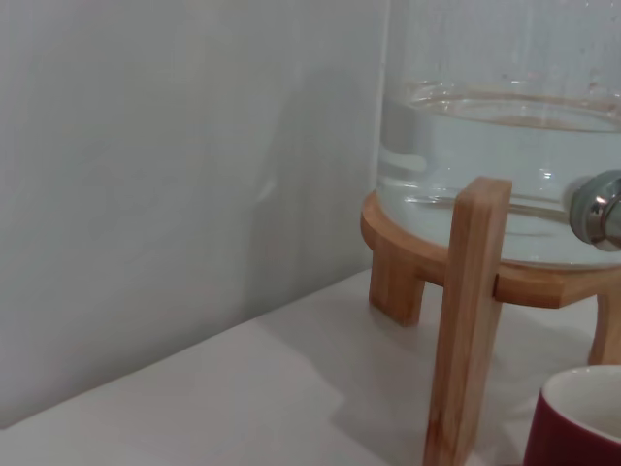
depth diff pixel column 317, row 65 - pixel column 542, row 85: 139 millimetres.
distance camera to pixel column 44, row 83: 277 millimetres.
camera range to pixel column 506, row 251: 258 millimetres.
pixel column 49, row 442 depth: 294 millimetres.
pixel column 424, row 249 observed depth: 269 millimetres.
camera range to pixel column 375, row 216: 307 millimetres.
